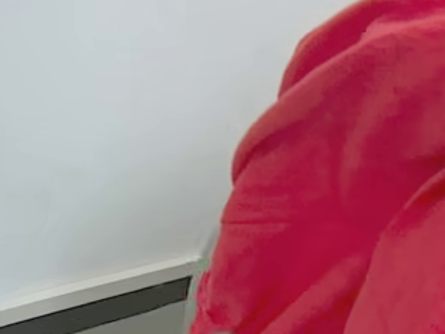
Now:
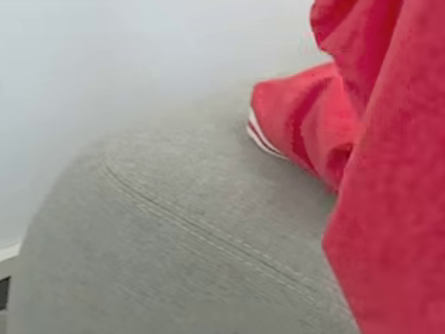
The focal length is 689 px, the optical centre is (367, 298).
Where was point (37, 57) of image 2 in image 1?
[247, 113]
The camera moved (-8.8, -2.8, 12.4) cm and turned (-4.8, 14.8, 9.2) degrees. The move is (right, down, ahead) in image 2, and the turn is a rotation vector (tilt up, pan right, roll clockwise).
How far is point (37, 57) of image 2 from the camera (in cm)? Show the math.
Match in image 1: (247, 113)
Lens distortion: too large to triangulate
Depth by eye ≈ 62.0 cm
